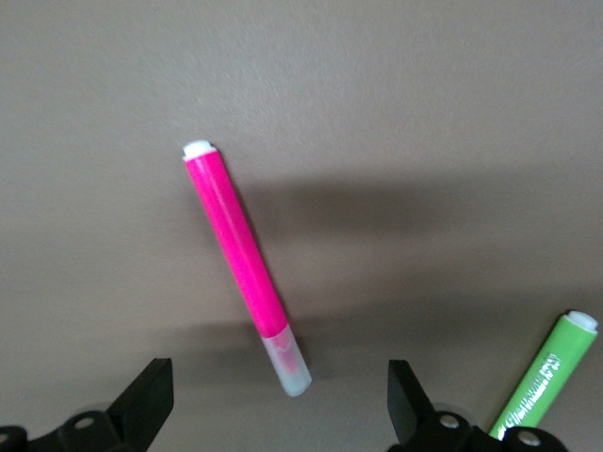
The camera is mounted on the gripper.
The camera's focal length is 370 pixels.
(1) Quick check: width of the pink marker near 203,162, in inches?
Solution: 0.6 in
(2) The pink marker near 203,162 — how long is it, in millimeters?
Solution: 139 mm
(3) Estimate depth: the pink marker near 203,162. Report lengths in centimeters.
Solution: 16.0 cm
